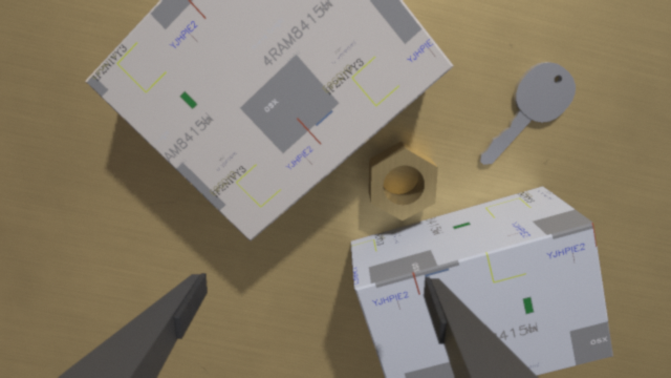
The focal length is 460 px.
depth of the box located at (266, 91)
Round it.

19 centimetres

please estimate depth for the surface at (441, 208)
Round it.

25 centimetres

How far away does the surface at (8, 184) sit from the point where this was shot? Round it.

24 centimetres

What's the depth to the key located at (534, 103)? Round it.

23 centimetres

